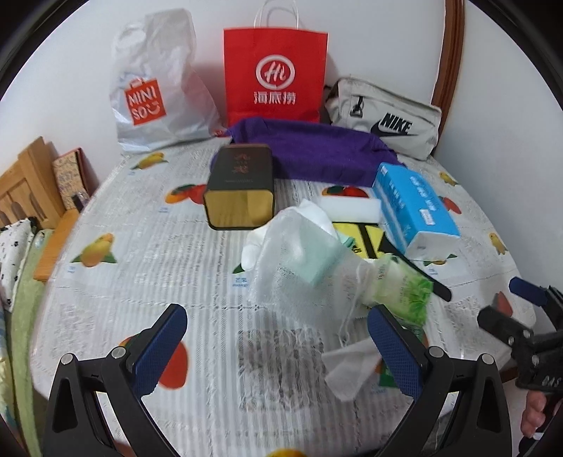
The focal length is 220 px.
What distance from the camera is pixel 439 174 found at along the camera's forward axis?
0.453m

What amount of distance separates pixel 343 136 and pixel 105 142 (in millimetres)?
731

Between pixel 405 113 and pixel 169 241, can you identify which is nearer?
pixel 169 241

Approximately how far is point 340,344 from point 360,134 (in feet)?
1.564

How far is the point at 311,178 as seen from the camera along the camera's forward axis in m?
0.343

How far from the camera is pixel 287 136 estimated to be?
45.6cm

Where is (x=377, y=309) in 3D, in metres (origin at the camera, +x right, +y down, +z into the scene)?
(0.051, 0.033, 0.098)

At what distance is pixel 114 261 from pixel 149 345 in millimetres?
224

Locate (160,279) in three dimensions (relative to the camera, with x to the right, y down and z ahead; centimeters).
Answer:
(-13.0, 3.9, 21.4)

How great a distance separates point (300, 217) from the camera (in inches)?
7.49

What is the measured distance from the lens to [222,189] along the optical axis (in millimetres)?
222

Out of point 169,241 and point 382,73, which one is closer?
point 169,241

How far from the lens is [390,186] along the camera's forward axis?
0.279 metres

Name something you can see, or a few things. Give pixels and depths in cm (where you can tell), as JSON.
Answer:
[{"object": "dark tin", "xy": [241, 188], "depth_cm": 22.4}, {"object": "white mesh pouch", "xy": [299, 267]}]

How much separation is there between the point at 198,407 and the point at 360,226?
258 millimetres

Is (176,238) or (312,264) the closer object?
(312,264)

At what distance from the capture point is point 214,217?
25.0cm

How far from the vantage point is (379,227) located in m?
0.288
